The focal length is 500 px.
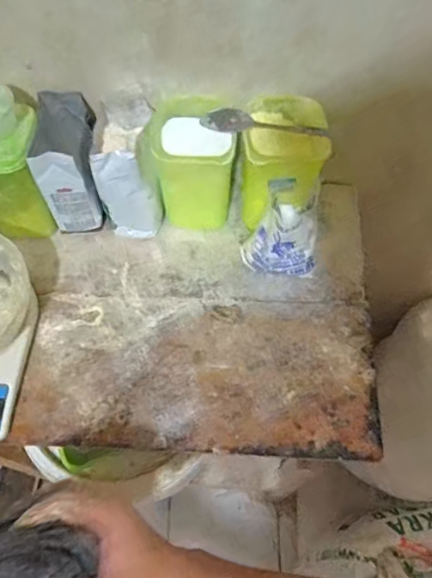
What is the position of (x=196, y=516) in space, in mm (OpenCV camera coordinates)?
(-57, 653, 1402)

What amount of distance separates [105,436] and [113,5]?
46.0 centimetres

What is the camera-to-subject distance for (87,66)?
567mm

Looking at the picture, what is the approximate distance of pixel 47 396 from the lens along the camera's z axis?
0.58 m

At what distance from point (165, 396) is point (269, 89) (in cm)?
38.2

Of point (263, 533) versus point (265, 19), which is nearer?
point (265, 19)

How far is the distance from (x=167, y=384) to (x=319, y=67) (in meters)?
0.40

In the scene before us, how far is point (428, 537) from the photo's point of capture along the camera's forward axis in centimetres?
96.4

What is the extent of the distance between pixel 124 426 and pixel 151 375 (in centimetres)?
6.7

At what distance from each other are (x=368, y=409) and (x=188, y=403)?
0.691 ft

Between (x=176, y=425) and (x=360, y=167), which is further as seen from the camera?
(x=360, y=167)

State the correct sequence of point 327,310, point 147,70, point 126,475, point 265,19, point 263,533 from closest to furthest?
point 265,19, point 147,70, point 327,310, point 126,475, point 263,533

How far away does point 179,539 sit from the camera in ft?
4.55

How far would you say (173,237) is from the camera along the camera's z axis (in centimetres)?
68.5

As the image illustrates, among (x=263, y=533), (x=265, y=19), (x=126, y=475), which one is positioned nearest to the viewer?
(x=265, y=19)

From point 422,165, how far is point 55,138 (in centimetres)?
49.6

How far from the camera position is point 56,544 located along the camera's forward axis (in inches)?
15.19

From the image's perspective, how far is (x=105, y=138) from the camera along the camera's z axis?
1.954ft

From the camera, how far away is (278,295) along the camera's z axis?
0.64 metres

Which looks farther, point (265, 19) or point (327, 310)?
point (327, 310)

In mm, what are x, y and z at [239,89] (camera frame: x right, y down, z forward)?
(27, -233, 589)

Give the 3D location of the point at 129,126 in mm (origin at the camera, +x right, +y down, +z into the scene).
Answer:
(-110, -205, 632)

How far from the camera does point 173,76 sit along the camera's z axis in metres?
0.57
